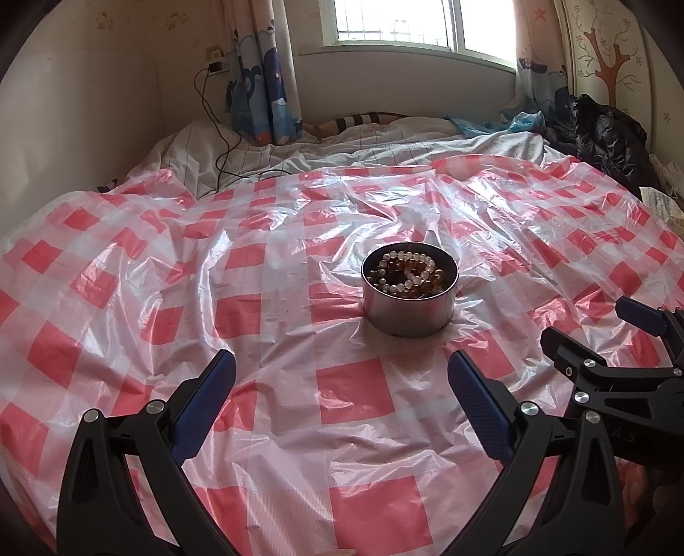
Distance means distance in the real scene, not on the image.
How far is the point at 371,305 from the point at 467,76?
1322 millimetres

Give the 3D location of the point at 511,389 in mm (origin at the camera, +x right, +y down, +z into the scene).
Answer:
(142, 92, 170)

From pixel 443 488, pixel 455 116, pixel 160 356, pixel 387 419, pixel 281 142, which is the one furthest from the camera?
pixel 455 116

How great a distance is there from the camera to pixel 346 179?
1.944 ft

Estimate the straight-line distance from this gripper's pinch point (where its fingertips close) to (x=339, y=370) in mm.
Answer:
98

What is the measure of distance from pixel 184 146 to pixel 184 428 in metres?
0.838

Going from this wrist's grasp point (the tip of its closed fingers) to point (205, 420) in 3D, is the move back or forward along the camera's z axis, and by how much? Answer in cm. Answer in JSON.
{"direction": "back", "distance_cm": 5.4}

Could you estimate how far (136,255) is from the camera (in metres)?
0.300

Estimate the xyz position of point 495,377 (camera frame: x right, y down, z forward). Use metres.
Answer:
(0.132, 0.083, 0.184)

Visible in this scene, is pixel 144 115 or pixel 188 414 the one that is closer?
pixel 188 414

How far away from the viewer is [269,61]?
64.6 centimetres

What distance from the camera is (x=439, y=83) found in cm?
90.4

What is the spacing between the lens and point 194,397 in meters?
0.074

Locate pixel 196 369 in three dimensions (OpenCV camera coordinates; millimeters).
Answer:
(-142, 90, 223)

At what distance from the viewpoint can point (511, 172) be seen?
0.573 m

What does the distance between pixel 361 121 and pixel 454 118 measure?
16.37 inches

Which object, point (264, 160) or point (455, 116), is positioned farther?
point (455, 116)

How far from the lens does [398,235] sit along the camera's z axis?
0.387 m

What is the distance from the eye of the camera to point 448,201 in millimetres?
463

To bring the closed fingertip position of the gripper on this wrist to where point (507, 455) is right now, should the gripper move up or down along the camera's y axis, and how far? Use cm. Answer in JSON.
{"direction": "down", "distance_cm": 1.8}

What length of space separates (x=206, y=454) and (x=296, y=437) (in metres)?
0.073

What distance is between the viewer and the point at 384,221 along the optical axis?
42.9cm

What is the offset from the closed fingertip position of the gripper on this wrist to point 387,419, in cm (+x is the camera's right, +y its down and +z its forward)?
(3.6, 7.2, 4.6)

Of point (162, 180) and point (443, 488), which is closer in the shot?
point (443, 488)

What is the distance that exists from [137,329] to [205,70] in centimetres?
109.5

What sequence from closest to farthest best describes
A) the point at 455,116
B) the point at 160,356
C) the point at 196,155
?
the point at 160,356 < the point at 196,155 < the point at 455,116

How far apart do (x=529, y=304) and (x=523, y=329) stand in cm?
3.8
